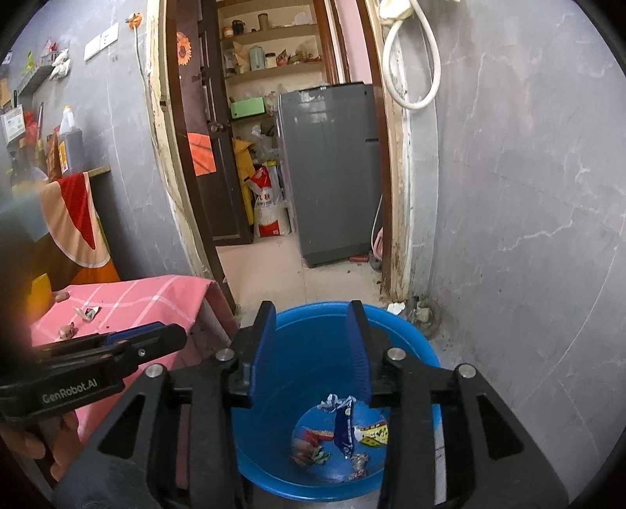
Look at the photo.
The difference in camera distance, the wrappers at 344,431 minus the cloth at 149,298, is 8.3 centimetres.
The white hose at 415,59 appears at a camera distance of 49.0 centimetres.
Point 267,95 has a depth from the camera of 155.8 centimetres.
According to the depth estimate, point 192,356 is 27.0 centimetres from the camera.
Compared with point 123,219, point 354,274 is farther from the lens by 48.8 centimetres.
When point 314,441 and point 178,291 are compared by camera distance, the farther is point 314,441.
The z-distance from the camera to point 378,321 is 30.3 centimetres.
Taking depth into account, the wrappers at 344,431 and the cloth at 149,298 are 40.4 centimetres apart.
